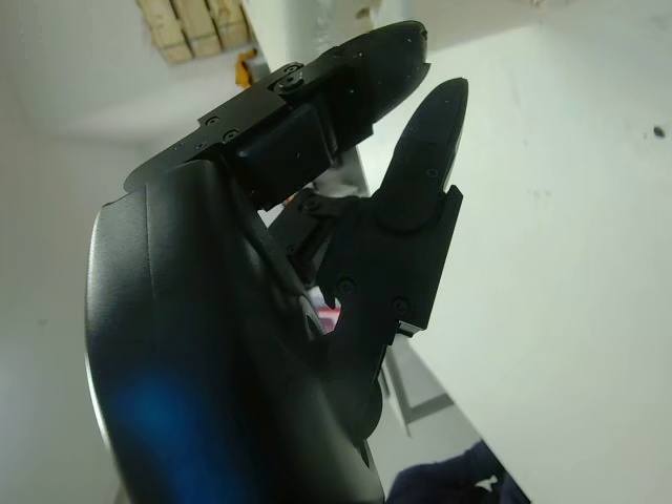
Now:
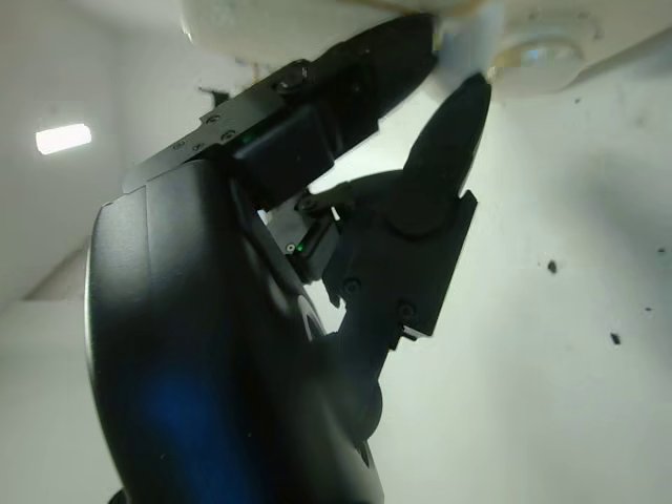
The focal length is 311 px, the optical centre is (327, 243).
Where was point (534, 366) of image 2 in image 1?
out of view
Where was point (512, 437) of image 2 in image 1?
out of view
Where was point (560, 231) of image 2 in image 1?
out of view
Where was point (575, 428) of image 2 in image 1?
out of view
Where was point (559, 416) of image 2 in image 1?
out of view
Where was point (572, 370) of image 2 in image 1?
out of view
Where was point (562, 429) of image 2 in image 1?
out of view
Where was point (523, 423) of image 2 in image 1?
out of view
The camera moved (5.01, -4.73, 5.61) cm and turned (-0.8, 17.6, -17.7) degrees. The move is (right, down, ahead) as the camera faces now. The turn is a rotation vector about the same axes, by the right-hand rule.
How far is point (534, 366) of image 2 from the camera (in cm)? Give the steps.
In image 1: out of view, so can't triangulate
Depth: about 14.1 cm
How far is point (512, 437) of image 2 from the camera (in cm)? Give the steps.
In image 1: out of view, so can't triangulate
Depth: about 15.3 cm
